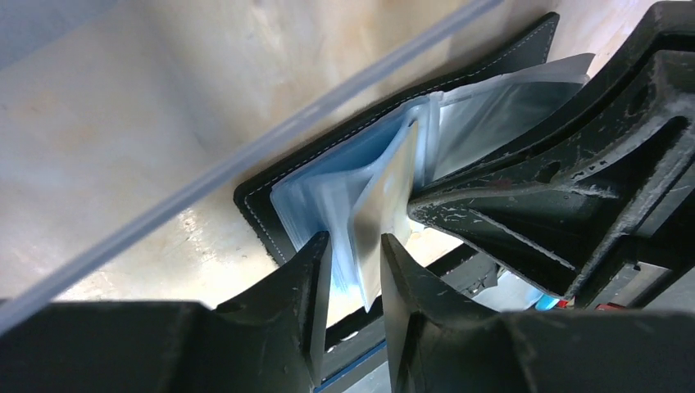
Pick the nearer of the surface at x=306, y=55 and the surface at x=149, y=22.
surface at x=149, y=22
Given the surface at x=207, y=34 and the surface at x=557, y=105, return the one closer to the camera.
surface at x=207, y=34
Compare the surface at x=248, y=121 with the surface at x=475, y=312: which one is closer to the camera?
surface at x=475, y=312
Find the real distance, not the image one, between the surface at x=557, y=105 and the surface at x=149, y=22. Measure in m. No need to be exact.
0.15
From this vantage point, how far off is the surface at x=323, y=162 in m? No need to be exact.
0.13
